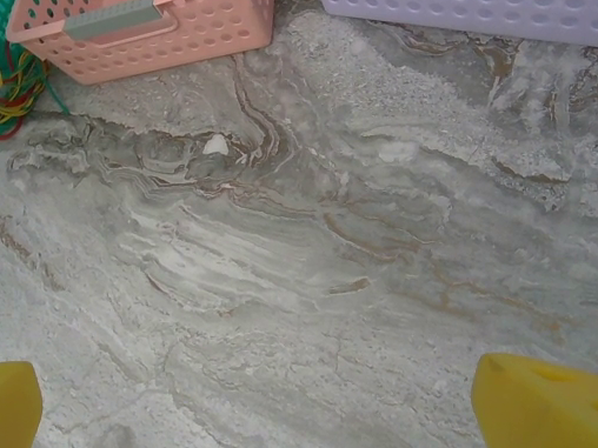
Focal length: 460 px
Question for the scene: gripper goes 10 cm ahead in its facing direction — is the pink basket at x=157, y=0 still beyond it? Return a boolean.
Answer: true
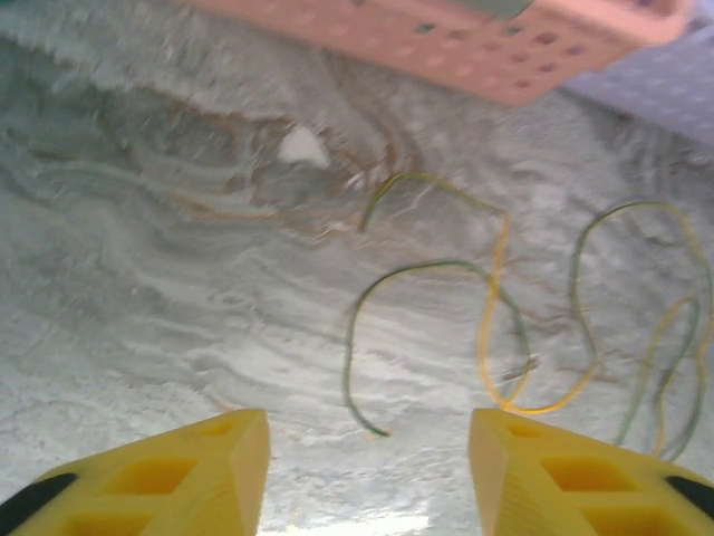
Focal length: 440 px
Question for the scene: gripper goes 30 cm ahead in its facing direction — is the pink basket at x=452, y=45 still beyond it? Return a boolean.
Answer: false
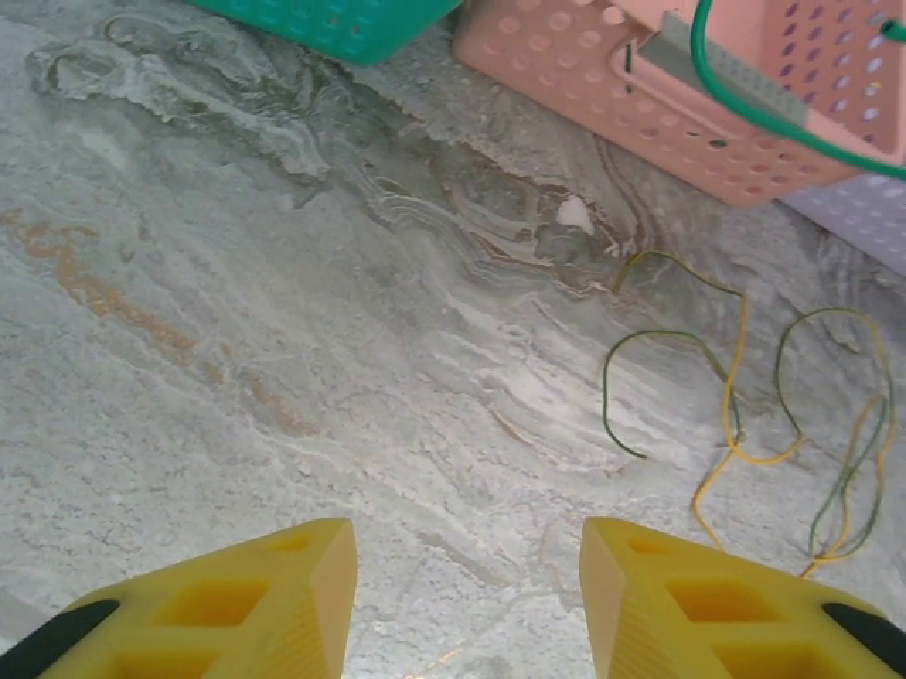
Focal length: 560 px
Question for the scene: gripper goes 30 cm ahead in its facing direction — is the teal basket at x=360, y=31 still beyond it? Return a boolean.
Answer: false
